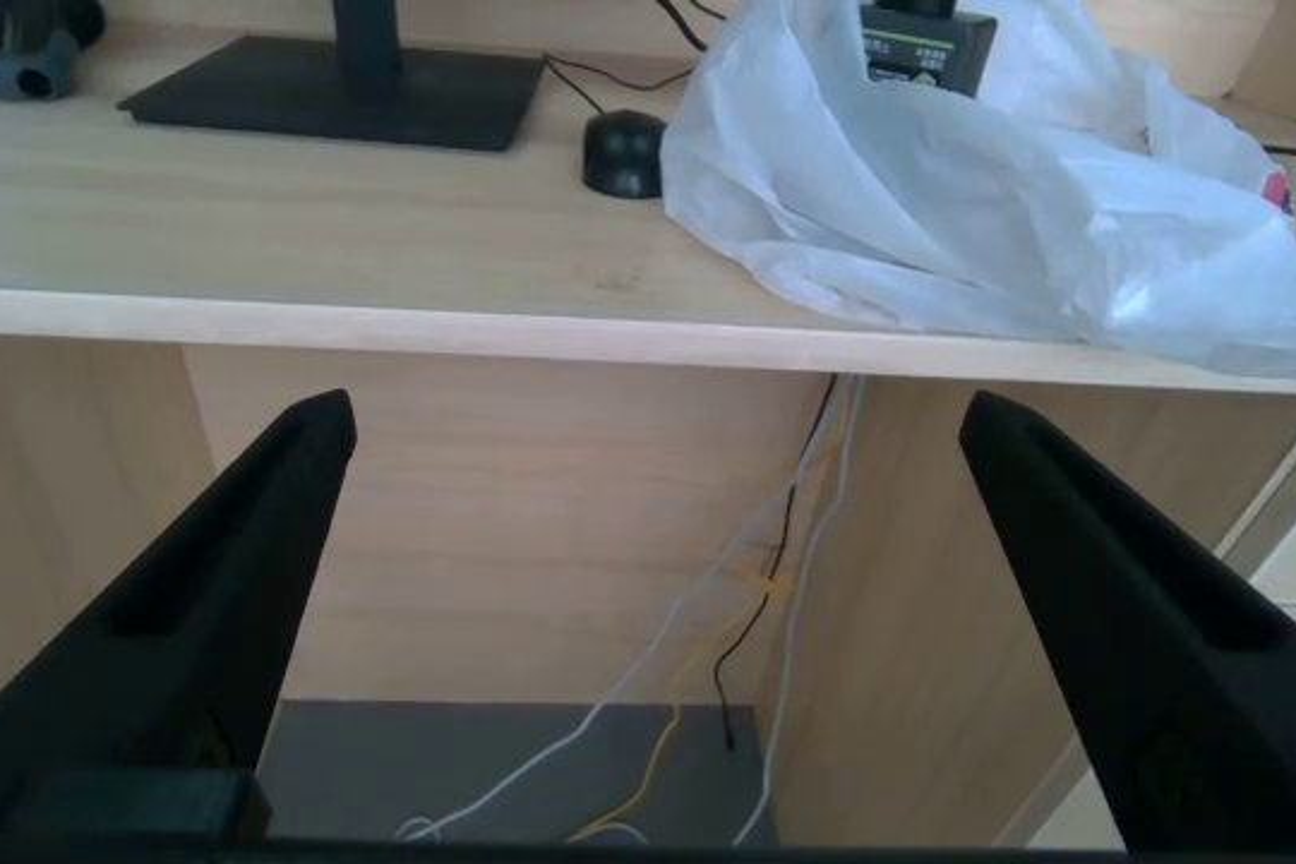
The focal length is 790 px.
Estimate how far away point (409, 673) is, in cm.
117.7
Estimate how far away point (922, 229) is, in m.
0.286
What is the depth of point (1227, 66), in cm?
72.0
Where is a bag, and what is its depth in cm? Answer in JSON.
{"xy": [1042, 212], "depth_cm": 23.4}
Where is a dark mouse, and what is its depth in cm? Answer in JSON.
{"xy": [620, 171], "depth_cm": 40.4}
